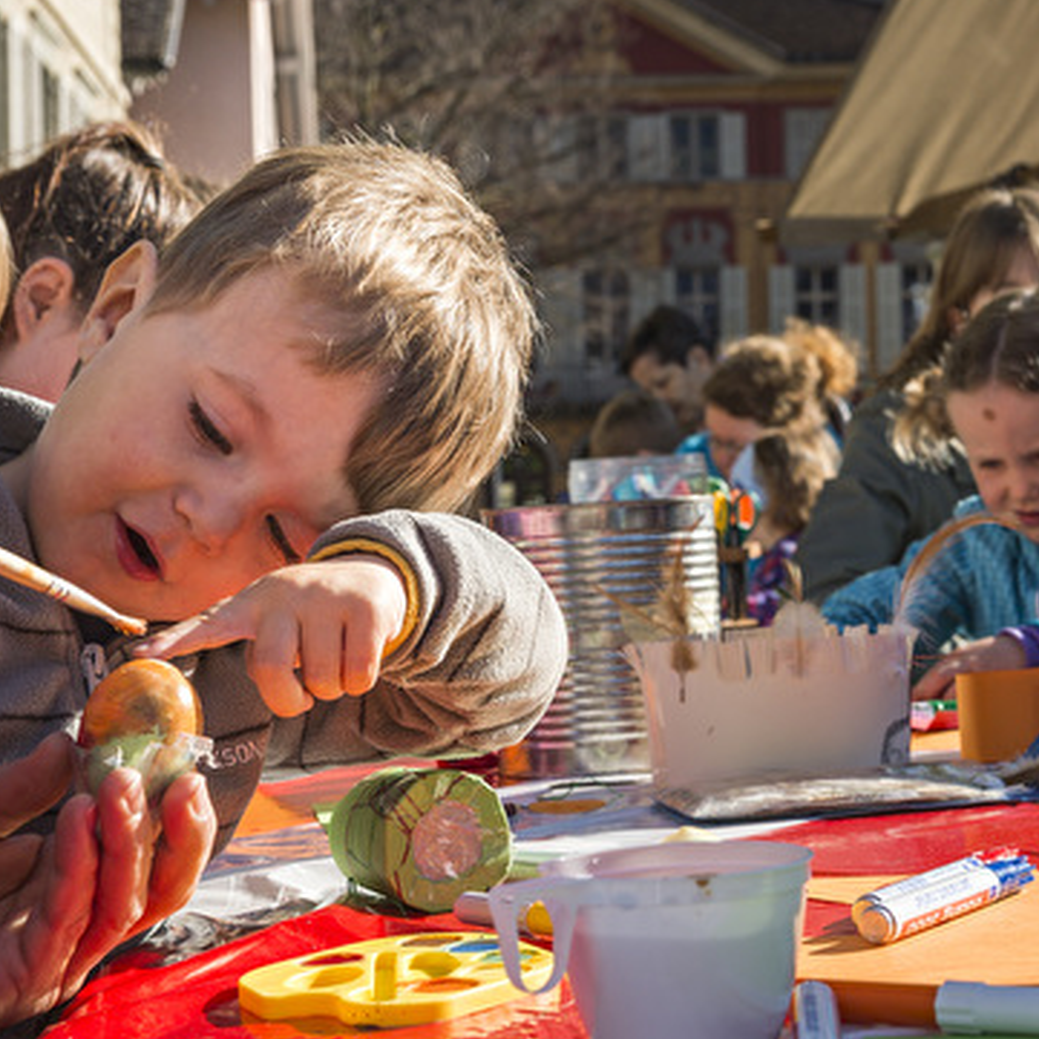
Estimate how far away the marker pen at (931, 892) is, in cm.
132.2
